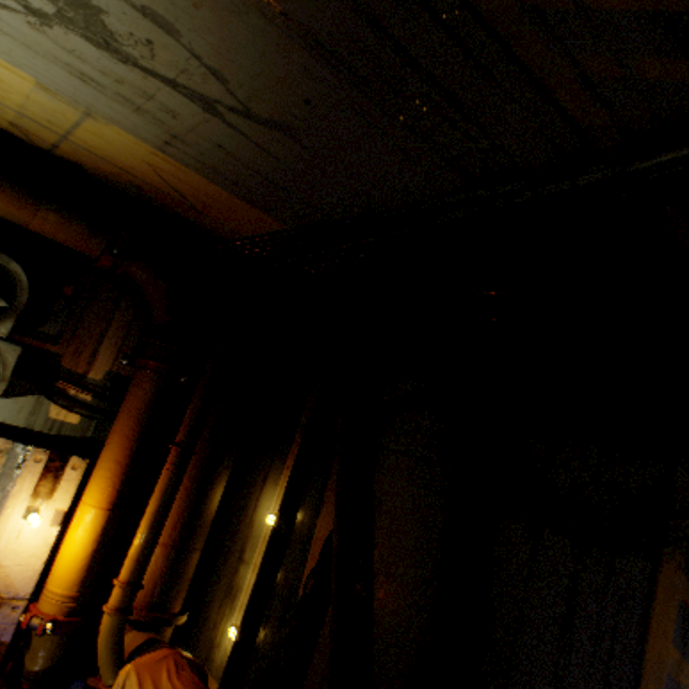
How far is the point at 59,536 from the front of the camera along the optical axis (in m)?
7.35

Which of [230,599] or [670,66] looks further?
[230,599]

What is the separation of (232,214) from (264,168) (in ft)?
5.28

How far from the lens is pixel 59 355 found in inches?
284

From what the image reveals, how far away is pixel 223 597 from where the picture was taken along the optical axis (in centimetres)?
790

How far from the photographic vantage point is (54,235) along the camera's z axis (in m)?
6.59

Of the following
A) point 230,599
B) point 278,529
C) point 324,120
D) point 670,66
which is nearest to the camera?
point 670,66

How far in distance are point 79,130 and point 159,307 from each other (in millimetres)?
2279

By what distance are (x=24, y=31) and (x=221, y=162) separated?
5.69ft

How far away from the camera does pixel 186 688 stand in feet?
19.4

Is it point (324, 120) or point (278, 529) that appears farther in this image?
point (278, 529)

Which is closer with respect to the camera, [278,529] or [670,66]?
[670,66]

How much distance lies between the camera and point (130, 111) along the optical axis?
494 centimetres

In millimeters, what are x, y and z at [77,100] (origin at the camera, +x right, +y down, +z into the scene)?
(-2315, -2169, 5090)

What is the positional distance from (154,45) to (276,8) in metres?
1.20

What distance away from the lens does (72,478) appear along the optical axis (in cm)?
698

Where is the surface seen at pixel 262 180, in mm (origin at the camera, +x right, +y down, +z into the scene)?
(-756, -1593, 5439)

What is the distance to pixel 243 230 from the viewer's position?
7.11 m

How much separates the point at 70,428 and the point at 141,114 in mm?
4125

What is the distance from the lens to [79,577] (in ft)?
22.5

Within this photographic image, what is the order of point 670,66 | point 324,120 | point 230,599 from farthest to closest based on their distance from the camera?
point 230,599, point 324,120, point 670,66

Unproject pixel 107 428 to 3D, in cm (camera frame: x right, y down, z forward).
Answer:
(-295, 101, 758)

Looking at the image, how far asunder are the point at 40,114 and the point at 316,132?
10.3 ft
